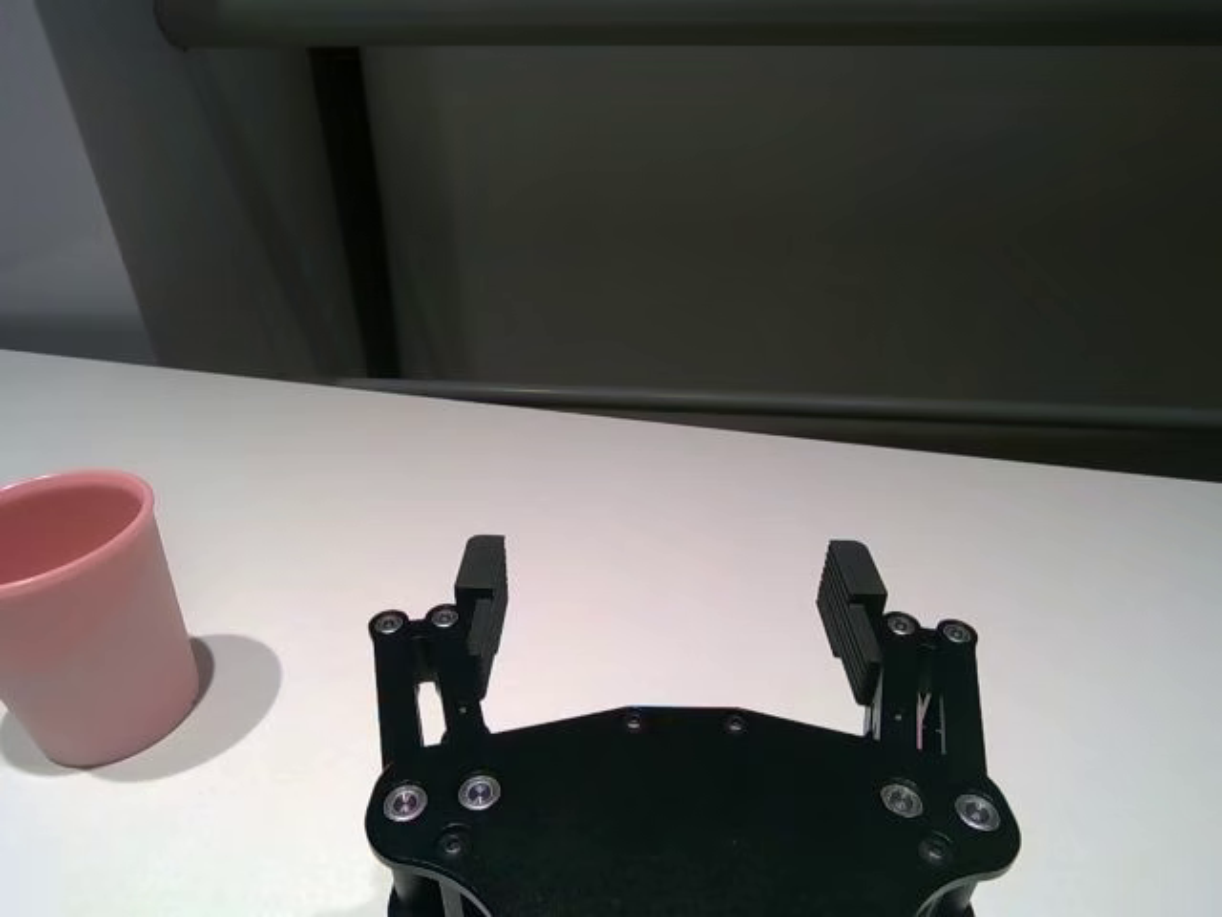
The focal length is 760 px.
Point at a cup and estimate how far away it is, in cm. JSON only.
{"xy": [83, 612], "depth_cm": 22.9}
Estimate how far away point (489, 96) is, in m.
0.82
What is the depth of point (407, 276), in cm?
94.8
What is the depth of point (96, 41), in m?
0.55
